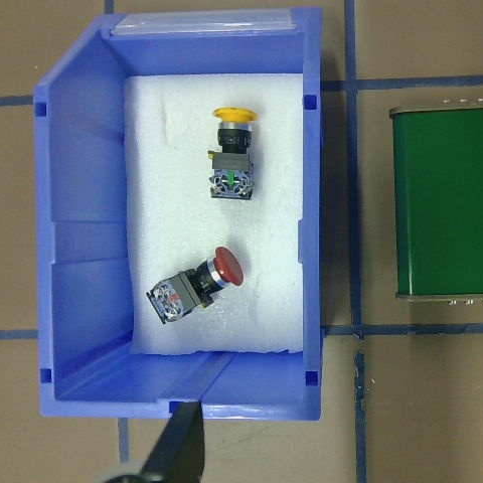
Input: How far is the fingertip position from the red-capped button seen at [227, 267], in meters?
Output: 0.256
